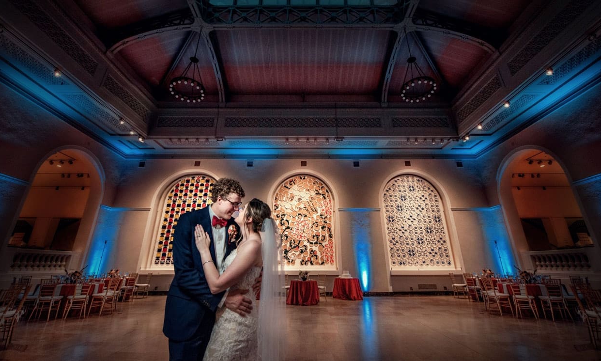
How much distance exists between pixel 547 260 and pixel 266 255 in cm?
788

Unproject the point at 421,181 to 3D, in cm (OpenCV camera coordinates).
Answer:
(423, 3, 796)

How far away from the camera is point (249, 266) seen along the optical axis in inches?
49.7

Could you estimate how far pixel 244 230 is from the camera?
1.44 metres

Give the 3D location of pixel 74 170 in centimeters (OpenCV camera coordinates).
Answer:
(-767, -33, 775)

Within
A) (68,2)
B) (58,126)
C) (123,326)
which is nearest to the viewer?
(123,326)

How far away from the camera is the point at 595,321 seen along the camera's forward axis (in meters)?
2.83

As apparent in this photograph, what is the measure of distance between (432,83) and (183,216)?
6.51m

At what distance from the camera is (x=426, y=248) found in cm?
726

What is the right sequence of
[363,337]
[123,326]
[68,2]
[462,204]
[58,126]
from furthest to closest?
1. [462,204]
2. [58,126]
3. [68,2]
4. [123,326]
5. [363,337]

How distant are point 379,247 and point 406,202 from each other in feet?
6.29

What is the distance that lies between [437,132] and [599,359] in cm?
588

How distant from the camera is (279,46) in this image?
20.6 feet

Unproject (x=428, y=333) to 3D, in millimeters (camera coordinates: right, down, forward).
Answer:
(1729, 2061, 3091)

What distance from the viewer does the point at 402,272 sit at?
6.77 meters

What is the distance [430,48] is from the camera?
6339 millimetres

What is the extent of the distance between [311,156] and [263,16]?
421cm

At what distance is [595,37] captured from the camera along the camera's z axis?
379cm

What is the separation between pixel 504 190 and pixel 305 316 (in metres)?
7.08

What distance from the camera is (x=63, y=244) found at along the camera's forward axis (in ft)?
27.6

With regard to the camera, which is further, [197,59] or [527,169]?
[527,169]

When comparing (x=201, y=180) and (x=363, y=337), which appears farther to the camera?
(x=201, y=180)
